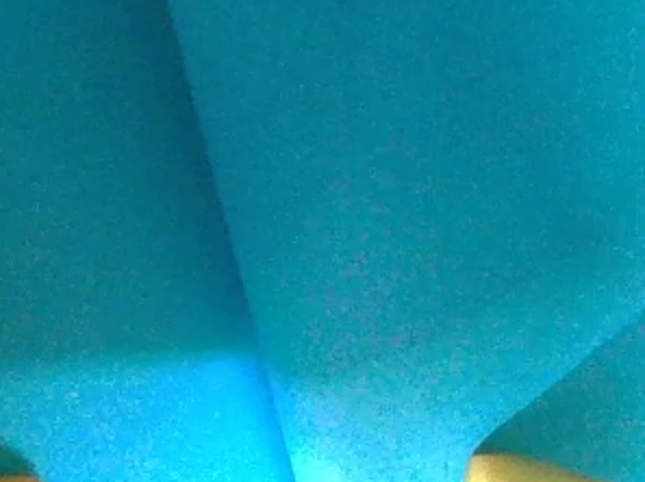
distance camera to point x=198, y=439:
9.7 centimetres.
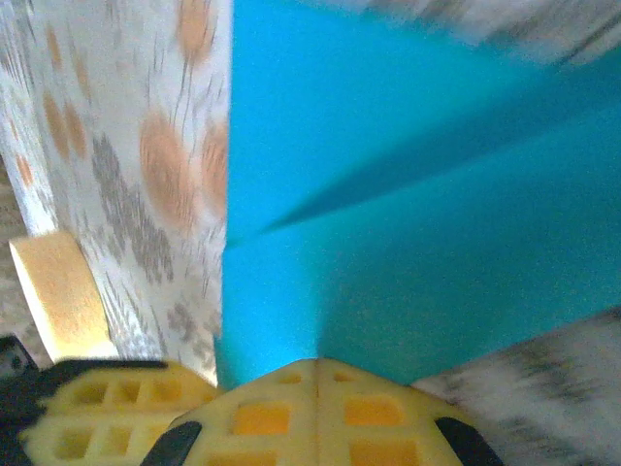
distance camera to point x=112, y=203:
18.6 centimetres.
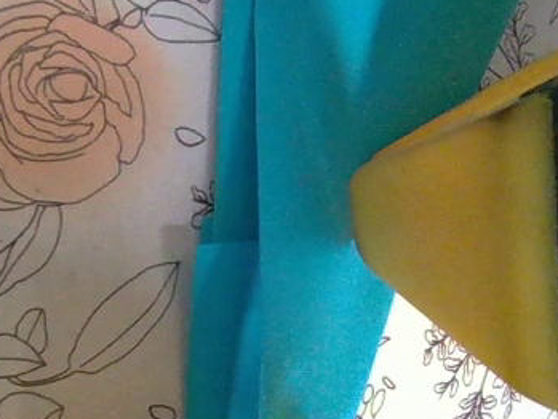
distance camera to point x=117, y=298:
8.5 centimetres.
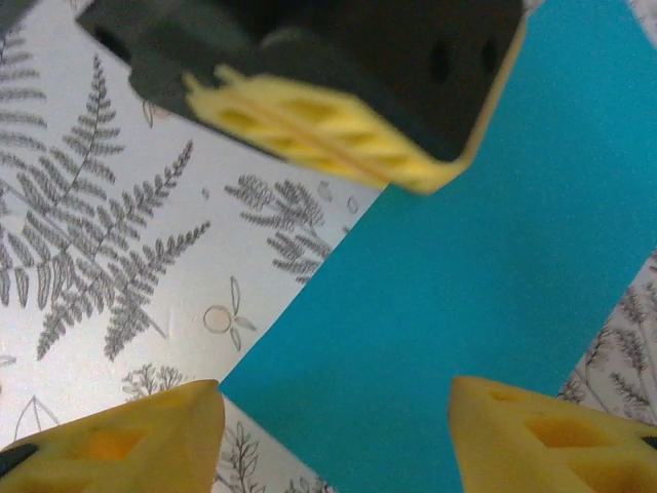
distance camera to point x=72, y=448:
6.4 centimetres.
